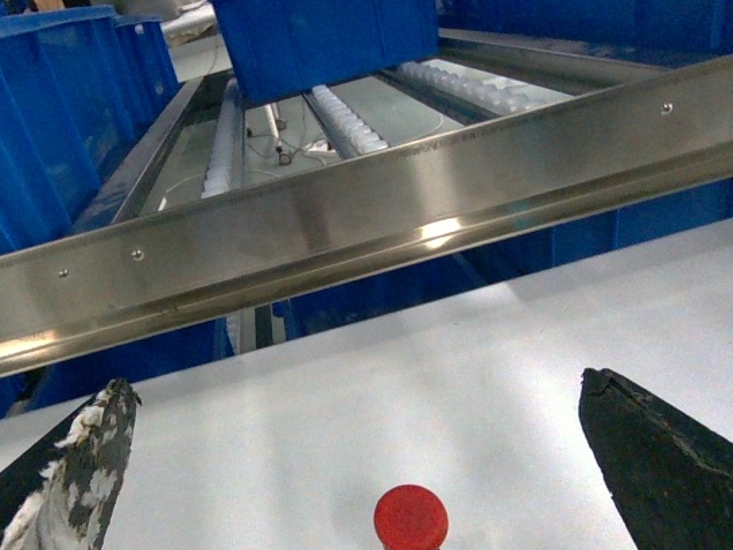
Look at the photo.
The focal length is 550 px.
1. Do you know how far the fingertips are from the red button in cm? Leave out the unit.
21.3
